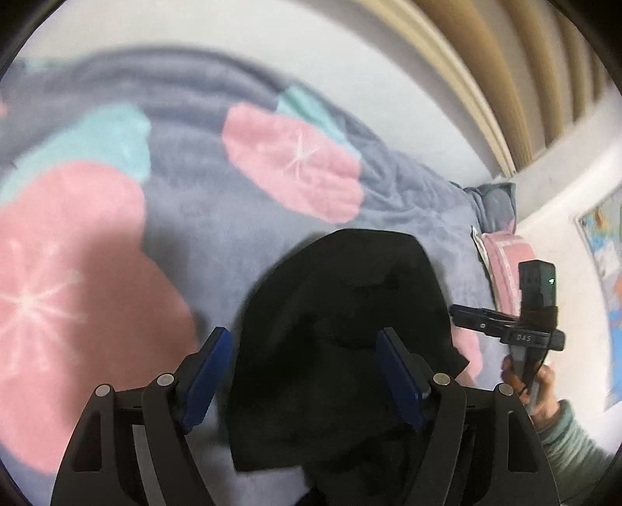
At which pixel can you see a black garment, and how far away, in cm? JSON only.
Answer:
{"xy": [342, 311], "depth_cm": 18.1}

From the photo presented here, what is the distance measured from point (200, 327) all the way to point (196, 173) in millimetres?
125

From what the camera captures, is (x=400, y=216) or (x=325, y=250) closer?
(x=325, y=250)

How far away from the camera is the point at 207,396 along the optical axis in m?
0.08

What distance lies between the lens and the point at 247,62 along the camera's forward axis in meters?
0.24

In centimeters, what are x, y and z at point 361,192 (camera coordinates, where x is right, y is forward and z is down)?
(7.7, 31.6, -9.7)

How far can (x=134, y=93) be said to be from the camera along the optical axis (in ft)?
0.49

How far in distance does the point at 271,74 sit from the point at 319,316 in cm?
32.2

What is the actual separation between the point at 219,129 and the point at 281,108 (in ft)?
0.38

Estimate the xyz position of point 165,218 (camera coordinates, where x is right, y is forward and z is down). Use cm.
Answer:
(-10.0, 14.7, -3.1)

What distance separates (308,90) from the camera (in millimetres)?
304

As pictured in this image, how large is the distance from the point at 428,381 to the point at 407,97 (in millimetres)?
472

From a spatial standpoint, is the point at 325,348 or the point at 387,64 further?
the point at 387,64

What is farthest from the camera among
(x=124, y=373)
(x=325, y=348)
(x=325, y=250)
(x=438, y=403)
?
(x=325, y=250)

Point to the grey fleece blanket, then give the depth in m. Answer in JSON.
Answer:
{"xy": [194, 218], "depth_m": 0.162}

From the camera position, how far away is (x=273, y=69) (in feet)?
0.86

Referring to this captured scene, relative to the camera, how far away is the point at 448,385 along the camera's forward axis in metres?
0.07

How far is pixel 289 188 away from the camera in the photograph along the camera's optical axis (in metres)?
0.24

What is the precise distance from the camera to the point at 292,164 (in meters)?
0.25

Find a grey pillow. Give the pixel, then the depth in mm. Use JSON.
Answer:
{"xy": [494, 202], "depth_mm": 637}
